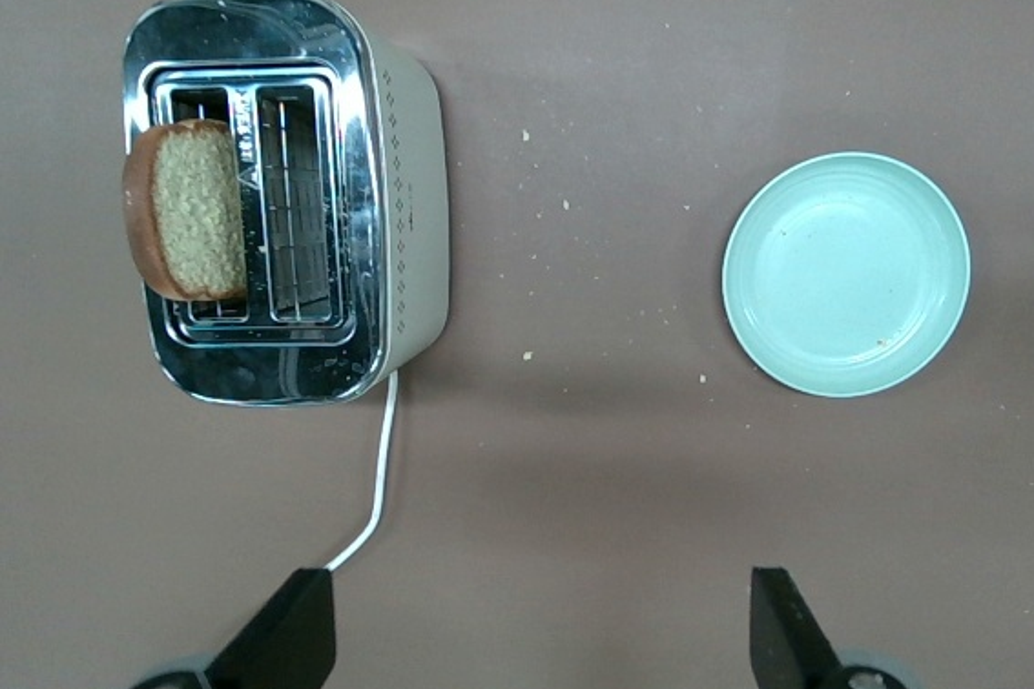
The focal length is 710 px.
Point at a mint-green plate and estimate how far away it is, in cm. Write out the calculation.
Position in the image: (845, 272)
Edges: (734, 331), (957, 219)
Apparent size = √((957 - 734)² + (331 - 219)²) = 250 px
Physical size ≈ 19.7 cm
Depth = focal length · physical size / apparent size = 710 · 19.7 / 250 = 55.9 cm
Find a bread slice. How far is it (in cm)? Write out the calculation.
Position in the image: (179, 179)
Edges: (175, 125), (190, 299)
Apparent size = √((190 - 175)² + (299 - 125)²) = 175 px
Physical size ≈ 9.8 cm
Depth = focal length · physical size / apparent size = 710 · 9.8 / 175 = 39.8 cm
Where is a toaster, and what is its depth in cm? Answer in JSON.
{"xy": [330, 108], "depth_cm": 40.6}
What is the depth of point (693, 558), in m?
0.631
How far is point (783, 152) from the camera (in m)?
0.574
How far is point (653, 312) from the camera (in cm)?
59.9
